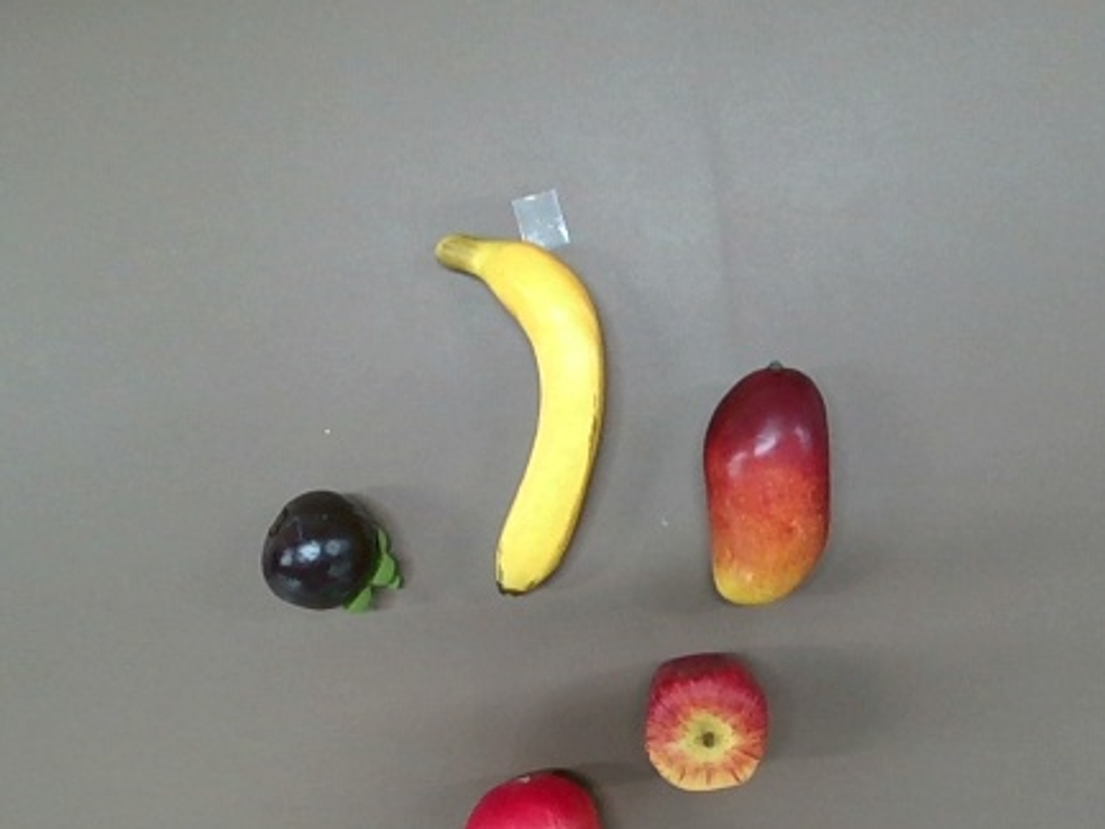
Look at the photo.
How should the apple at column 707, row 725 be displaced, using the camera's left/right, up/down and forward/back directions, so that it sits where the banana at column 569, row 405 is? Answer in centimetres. left 6.9 / up 16.0 / forward 0.3
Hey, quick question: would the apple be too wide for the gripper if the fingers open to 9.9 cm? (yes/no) No.
